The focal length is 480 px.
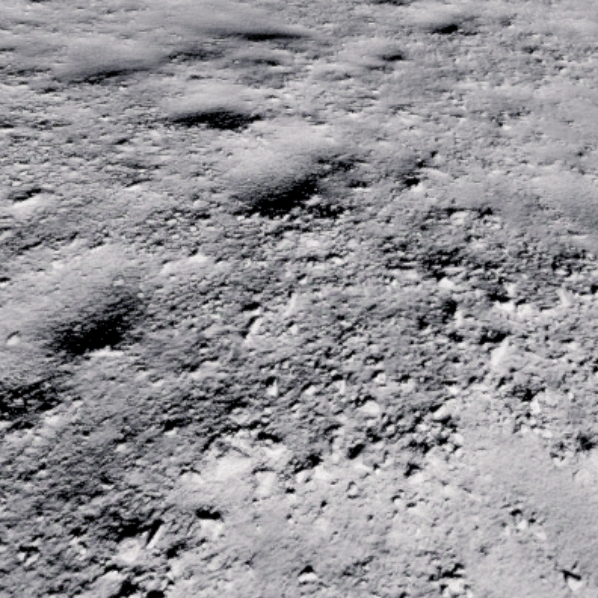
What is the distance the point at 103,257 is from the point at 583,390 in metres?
2.28

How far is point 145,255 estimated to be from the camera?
2.44 metres

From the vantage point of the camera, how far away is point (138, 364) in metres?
2.02

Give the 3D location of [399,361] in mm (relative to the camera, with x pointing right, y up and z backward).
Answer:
(433, -261, -2136)

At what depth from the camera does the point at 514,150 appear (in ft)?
11.6

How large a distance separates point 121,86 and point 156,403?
287 centimetres

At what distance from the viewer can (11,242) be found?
2.40m

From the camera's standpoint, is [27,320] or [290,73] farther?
[290,73]

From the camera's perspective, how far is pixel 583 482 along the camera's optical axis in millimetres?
1859

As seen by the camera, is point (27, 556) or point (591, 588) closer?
point (27, 556)

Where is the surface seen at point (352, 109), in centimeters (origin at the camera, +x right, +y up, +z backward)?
(44, 156, -382)

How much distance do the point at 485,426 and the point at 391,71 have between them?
3659mm

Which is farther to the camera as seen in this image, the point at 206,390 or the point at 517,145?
the point at 517,145

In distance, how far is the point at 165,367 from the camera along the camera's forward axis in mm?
2017

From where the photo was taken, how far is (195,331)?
2.15m

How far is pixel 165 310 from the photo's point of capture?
7.28ft

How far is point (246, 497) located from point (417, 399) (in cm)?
77

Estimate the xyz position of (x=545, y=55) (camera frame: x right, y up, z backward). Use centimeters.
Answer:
(273, 271, -514)

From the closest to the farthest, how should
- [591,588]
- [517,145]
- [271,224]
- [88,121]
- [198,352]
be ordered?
[591,588]
[198,352]
[271,224]
[88,121]
[517,145]

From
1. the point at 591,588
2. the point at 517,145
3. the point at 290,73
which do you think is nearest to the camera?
the point at 591,588

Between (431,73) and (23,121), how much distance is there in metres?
3.58

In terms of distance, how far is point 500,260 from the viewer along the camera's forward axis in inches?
105

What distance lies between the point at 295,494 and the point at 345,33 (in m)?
4.94
